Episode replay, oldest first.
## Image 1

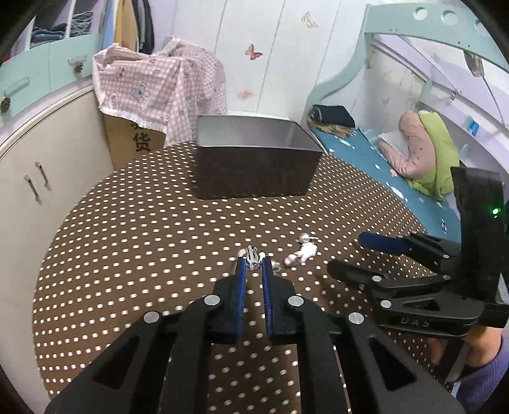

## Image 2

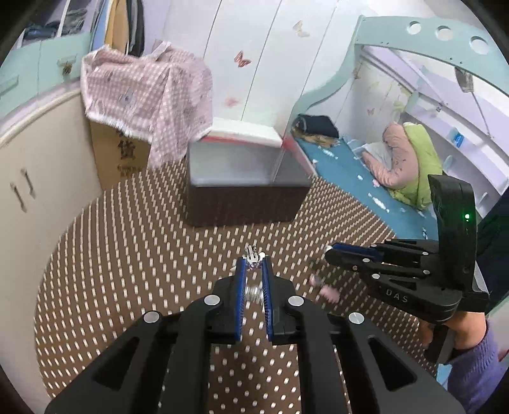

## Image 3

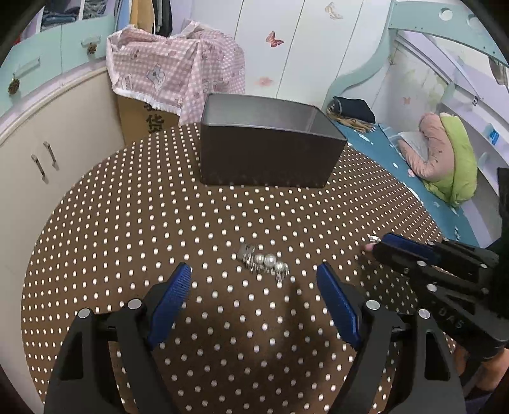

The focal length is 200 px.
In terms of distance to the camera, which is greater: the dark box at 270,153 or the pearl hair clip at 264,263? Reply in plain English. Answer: Looks like the dark box.
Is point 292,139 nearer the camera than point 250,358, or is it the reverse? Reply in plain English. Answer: Point 250,358 is nearer.
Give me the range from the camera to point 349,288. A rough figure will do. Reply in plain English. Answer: Roughly 0.08 m from the viewpoint.
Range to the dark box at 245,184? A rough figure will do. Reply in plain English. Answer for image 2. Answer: Roughly 0.20 m from the viewpoint.
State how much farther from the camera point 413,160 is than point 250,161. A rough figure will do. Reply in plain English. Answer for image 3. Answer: Just about 0.84 m.
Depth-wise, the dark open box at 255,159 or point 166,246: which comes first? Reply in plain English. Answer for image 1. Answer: Point 166,246.
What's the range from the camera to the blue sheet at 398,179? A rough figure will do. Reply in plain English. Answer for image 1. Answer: Around 1.07 m.
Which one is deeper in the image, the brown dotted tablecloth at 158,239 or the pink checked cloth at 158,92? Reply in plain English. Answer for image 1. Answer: The pink checked cloth is the more distant one.
